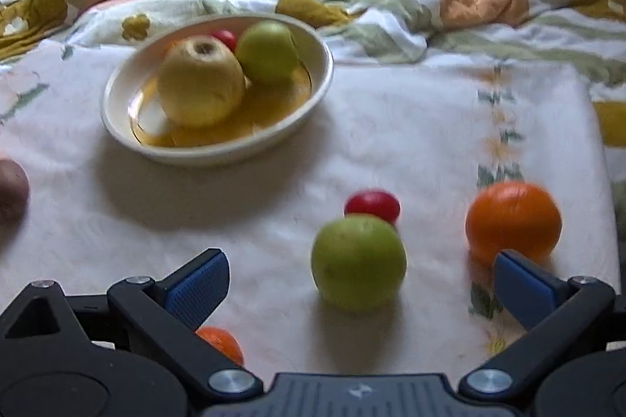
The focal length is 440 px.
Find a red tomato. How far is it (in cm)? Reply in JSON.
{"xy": [380, 204], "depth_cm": 26.1}
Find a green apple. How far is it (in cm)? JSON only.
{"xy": [357, 257], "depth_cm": 21.3}
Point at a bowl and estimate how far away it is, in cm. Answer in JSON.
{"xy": [125, 86], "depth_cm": 34.4}
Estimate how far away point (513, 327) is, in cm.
22.3
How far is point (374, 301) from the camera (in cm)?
21.8
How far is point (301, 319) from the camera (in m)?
0.23
